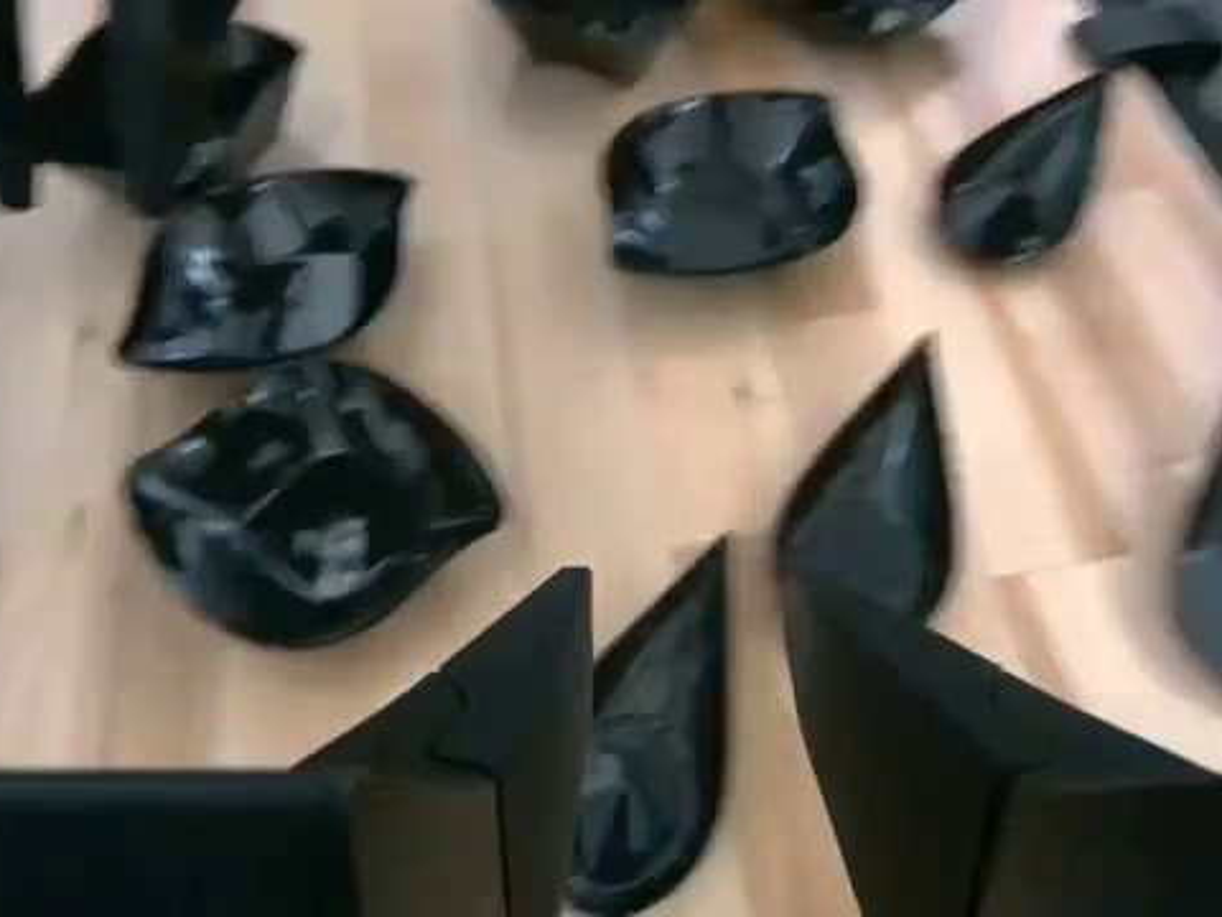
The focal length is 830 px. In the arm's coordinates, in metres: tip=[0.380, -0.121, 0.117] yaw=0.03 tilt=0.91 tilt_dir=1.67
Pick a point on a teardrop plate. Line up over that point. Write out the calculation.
Teardrop plate: at (653, 714)
Where the gripper would land: (699, 780)
Error right in the picture ≈ -0.012 m
Error up in the picture ≈ 0.016 m
Picture right, in the arm's axes = (cos(yaw), sin(yaw)) = (cos(0.03), sin(0.03)) = (1.000, 0.030)
Picture up, in the arm's axes = (-sin(yaw), cos(yaw)) = (-0.030, 1.000)
Move = error right × picture right + error up × picture up = -0.012 × (1.000, 0.030) + 0.016 × (-0.030, 1.000) = (-0.012, 0.016) m
Target = tip + move = (0.380, -0.121) + (-0.012, 0.016) = (0.368, -0.105) m
Length of the move = √((-0.012)² + 0.016²) = 0.02000 m
Already lined up (within 0.02 m)? 0.02000 ≥ 0.02, so no
